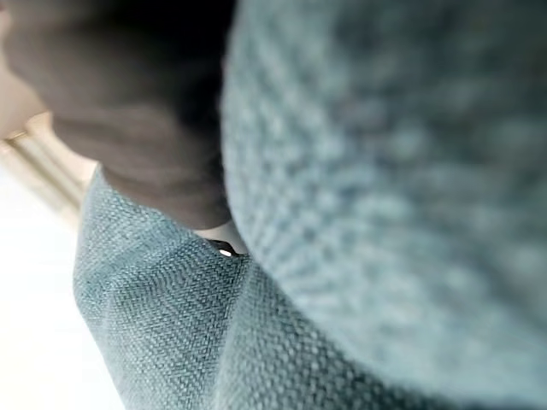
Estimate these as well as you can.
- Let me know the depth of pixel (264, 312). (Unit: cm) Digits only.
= 7.4
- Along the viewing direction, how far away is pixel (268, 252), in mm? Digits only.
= 67
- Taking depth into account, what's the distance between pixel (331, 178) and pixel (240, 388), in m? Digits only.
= 0.058
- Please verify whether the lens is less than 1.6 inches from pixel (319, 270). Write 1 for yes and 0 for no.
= 0
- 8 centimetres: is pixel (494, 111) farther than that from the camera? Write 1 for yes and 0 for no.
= 0
